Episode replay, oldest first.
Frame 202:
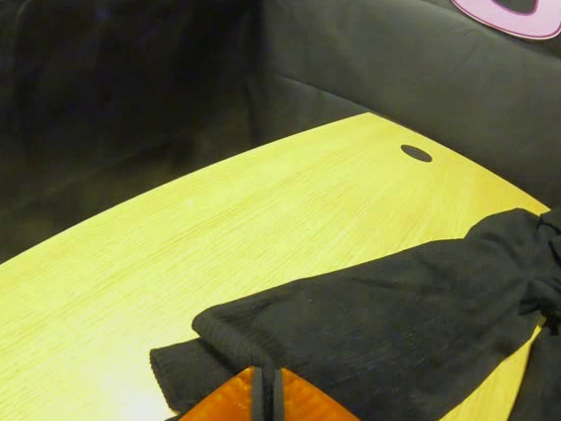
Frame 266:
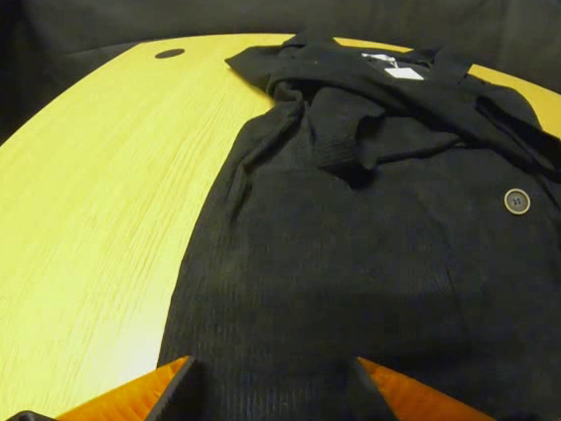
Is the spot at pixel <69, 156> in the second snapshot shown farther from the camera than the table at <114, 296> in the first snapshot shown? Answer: yes
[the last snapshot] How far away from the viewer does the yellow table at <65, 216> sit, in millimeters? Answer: roughly 190 millimetres
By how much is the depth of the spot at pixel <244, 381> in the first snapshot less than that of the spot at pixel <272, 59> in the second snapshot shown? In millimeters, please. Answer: 247 millimetres
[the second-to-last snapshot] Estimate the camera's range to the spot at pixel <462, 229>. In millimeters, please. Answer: roughly 283 millimetres
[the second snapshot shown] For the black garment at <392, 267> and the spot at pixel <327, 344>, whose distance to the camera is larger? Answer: the black garment at <392, 267>
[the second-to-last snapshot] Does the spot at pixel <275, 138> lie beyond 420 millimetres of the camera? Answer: yes
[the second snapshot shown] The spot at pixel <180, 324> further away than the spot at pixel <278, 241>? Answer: no
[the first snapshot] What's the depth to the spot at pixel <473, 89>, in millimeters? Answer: roughly 500 millimetres
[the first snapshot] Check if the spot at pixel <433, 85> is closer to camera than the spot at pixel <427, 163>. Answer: no
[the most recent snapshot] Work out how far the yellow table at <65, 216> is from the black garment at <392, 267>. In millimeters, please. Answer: roughly 221 millimetres
